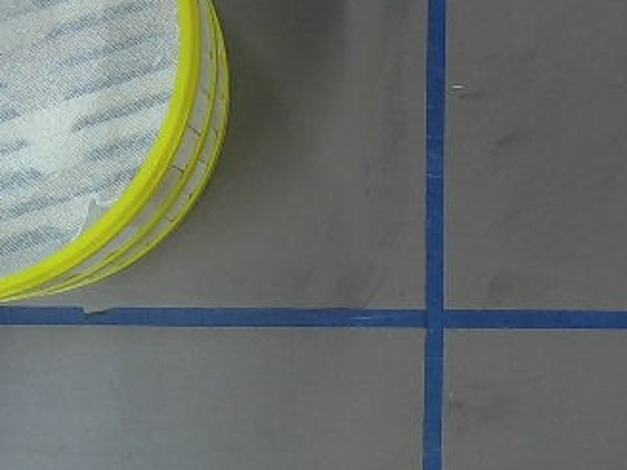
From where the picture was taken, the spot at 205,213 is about 18.8 inches away.
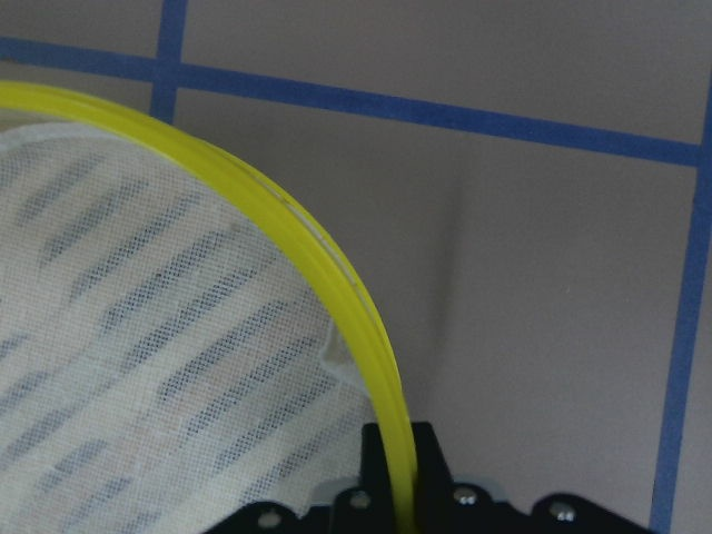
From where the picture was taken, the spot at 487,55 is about 8.5 inches away.
